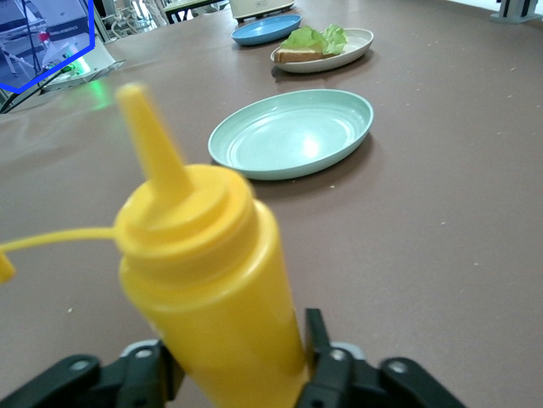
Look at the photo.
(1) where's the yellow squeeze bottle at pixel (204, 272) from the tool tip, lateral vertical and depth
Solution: left 0.2 inches, up 2.1 inches, back 3.2 inches
